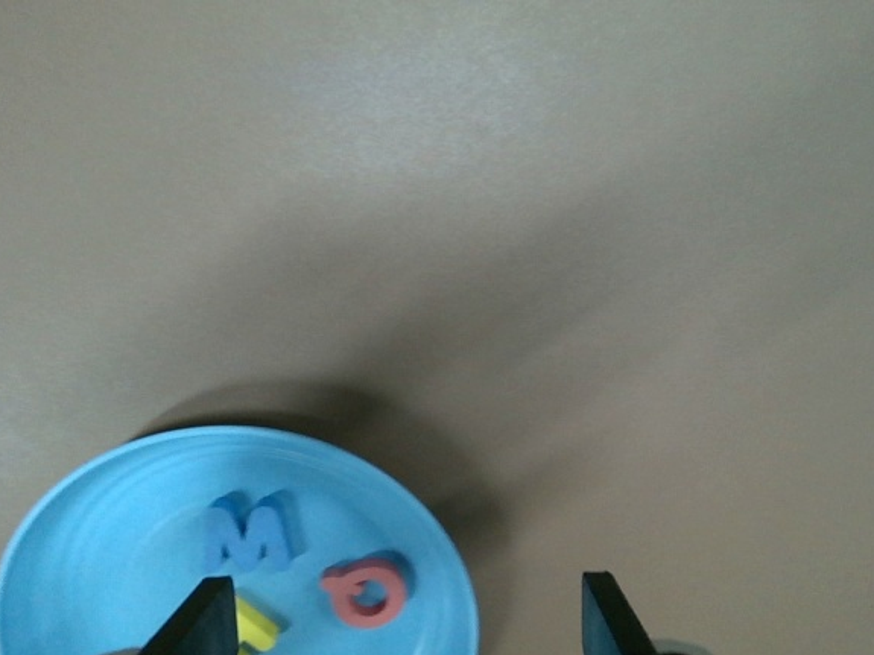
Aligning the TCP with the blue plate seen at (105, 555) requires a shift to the left.
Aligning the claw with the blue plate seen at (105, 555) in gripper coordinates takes 5.4 inches left and 1.3 inches down.
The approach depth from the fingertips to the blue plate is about 3.5 inches.
